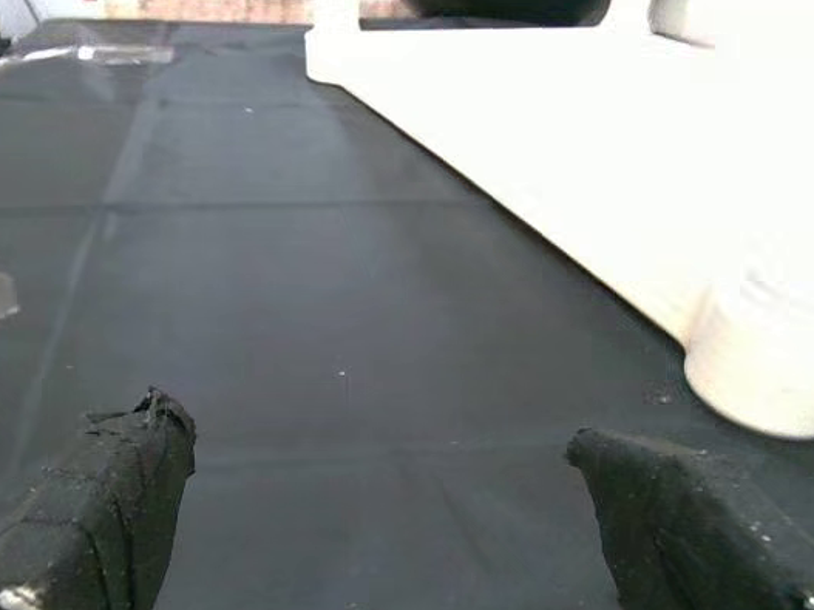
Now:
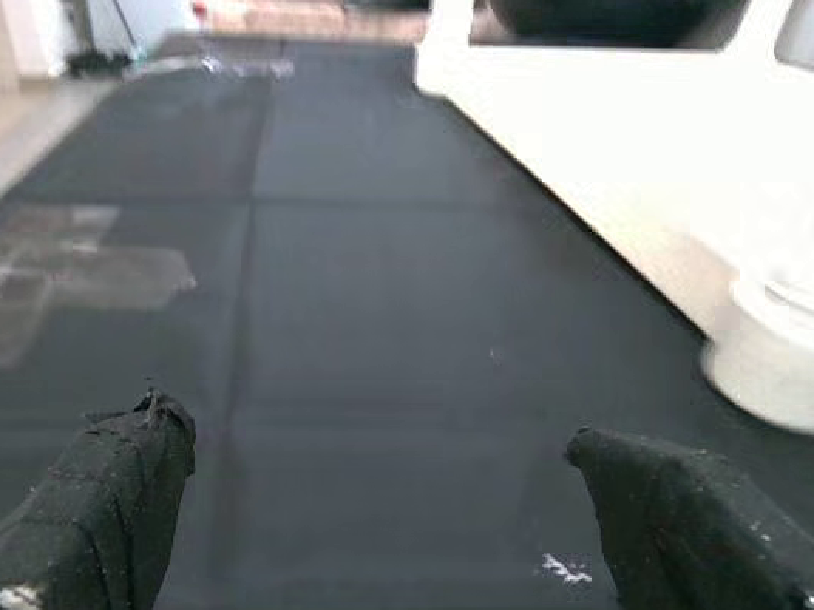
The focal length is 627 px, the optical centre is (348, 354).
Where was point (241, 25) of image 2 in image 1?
[135, 9]
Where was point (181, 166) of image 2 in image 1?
[29, 171]
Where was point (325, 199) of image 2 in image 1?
[186, 203]
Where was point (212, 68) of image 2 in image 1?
[82, 57]
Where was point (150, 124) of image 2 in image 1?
[3, 124]
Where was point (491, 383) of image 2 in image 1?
[338, 411]
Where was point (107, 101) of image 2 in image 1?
out of view
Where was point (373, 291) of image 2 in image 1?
[222, 308]
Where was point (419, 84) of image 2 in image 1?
[309, 70]
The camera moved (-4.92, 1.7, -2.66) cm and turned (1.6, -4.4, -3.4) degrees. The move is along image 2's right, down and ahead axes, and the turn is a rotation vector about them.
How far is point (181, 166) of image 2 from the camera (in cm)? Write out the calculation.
In image 1: (29, 171)
Lens distortion: small
Corrected for the turn = (29, 171) rotated by (-1.6, 4.4, 3.4) degrees = (100, 179)
Parallax in x = 100 - 181 = -81 px
Pixels from centre = 100 - 348 = -248 px
Depth = (focal length · move right - pixels from centre · move ahead) / parallax = (627 · (-4.92) - (-248) · (-2.66)) / (-81) = (-3084.84 - 659.68) / (-81) = -3744.52 / (-81) = 46.2 cm
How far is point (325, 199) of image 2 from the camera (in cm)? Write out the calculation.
In image 1: (186, 203)
Lens distortion: small
Corrected for the turn = (186, 203) rotated by (-1.6, 4.4, 3.4) degrees = (246, 216)
Parallax in x = 246 - 325 = -79 px
Pixels from centre = 246 - 348 = -102 px
Depth = (focal length · move right - pixels from centre · move ahead) / parallax = (627 · (-4.92) - (-102) · (-2.66)) / (-79) = (-3084.84 - 271.32) / (-79) = -3356.16 / (-79) = 42.5 cm
